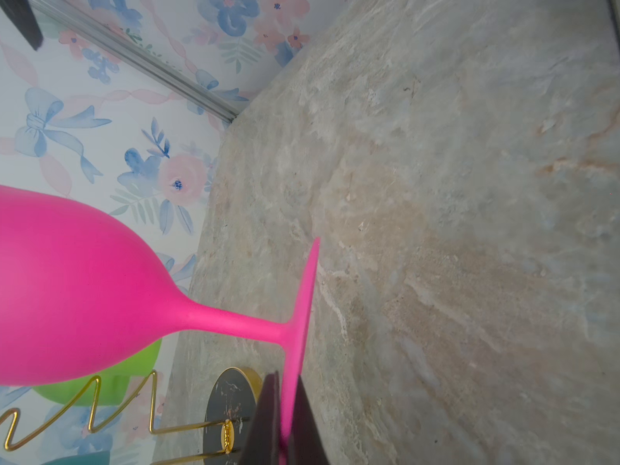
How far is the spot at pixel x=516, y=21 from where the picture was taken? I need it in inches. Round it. The spot at pixel x=516, y=21 sits about 9 in away.
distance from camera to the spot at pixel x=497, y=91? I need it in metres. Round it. Estimated at 0.23 m.
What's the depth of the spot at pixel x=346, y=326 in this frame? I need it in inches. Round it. Roughly 11 in from the viewpoint.
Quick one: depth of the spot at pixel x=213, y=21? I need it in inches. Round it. Approximately 22 in.
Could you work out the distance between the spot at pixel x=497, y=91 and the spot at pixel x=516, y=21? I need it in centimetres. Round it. Around 6 cm.
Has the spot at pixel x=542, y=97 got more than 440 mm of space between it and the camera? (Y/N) N.
